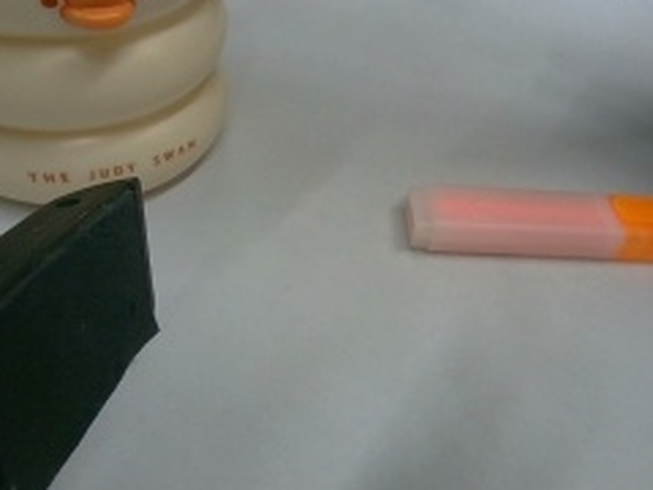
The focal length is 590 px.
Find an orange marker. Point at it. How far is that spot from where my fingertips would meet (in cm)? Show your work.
Where the fingertips would meet: at (433, 219), depth ~ 11.4 cm
Orange marker: at (469, 221), depth ~ 21.4 cm
Forward = object depth - fingertip depth = 21.4 - 11.4 = 10.0 cm
Right of the fingertips ~ 2.1 cm
Down from the fingertips ~ 0.7 cm
Straight-line distance = sqrt(forward**2 + right**2 + down**2) = sqrt(10.0**2 + 2.1**2 + 0.7**2) = 10.2 cm
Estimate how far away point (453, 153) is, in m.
0.264
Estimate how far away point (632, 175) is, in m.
0.275
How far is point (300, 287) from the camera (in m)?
0.196
